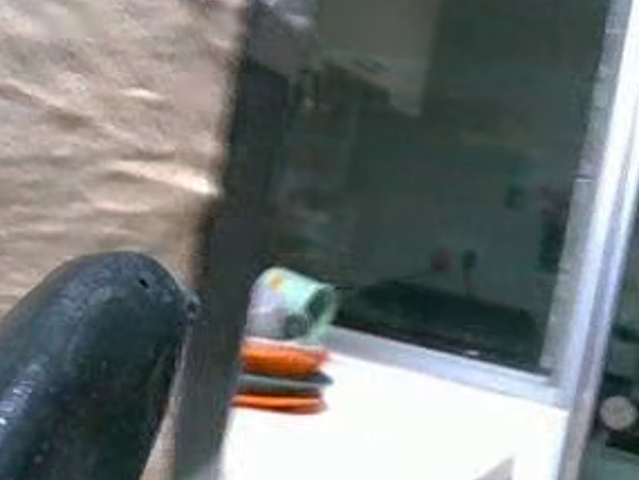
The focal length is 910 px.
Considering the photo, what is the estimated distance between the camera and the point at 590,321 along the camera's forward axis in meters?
1.006

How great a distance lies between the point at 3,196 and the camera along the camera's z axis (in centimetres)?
31.2

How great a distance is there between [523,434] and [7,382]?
3.358 ft

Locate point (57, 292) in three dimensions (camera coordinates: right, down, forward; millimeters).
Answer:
(-23, 5, 81)

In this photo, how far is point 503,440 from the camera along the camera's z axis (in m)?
1.018

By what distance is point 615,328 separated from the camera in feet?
3.366

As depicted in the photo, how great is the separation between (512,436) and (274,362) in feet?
0.991

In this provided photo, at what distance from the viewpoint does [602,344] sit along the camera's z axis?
3.308 feet

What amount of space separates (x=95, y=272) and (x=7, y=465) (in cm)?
2.4

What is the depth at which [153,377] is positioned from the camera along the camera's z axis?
0.294 feet

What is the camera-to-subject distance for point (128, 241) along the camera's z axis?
1.256 feet

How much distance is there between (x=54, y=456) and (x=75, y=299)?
0.016 metres

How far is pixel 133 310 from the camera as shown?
0.275ft

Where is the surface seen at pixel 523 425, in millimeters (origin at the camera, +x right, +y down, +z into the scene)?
(238, 216, 1035)

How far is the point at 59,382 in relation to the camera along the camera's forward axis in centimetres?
7.0

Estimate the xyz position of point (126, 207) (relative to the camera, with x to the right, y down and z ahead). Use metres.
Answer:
(-0.079, -0.013, 0.377)

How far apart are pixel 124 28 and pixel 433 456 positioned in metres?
0.653
